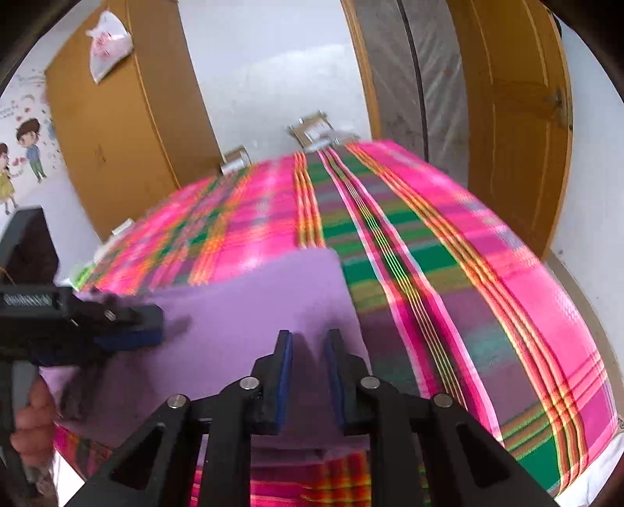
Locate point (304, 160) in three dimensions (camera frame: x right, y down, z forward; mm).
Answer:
(-14, -280, 544)

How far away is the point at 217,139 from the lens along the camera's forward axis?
1296 millimetres

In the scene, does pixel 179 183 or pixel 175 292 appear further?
pixel 179 183

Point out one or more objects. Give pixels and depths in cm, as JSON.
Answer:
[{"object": "wardrobe", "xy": [129, 129], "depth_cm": 71.2}, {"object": "bedspread", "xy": [448, 273], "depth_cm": 18.0}]

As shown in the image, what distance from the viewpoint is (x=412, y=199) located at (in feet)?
0.943

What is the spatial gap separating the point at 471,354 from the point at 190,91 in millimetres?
1599

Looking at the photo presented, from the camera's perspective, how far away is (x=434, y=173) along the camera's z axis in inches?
13.72

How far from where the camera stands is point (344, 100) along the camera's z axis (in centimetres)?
111.3

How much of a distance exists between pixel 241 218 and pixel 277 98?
1227 millimetres

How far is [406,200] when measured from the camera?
288mm

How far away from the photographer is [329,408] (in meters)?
0.108

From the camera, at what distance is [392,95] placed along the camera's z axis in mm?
1242

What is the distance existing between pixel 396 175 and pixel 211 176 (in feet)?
3.988

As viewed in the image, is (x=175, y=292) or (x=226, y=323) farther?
(x=175, y=292)

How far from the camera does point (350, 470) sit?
0.090 meters

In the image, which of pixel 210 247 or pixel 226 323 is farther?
pixel 210 247

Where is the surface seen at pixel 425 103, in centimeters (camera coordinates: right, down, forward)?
(83.1, -122.6, 124.4)

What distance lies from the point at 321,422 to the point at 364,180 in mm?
358
